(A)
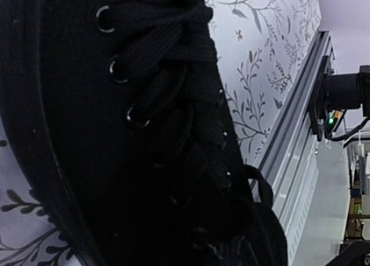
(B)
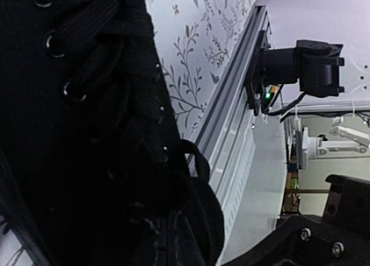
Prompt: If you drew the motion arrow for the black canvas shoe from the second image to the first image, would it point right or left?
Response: right

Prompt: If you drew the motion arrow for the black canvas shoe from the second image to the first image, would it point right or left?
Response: right

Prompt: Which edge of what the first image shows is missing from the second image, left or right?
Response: left

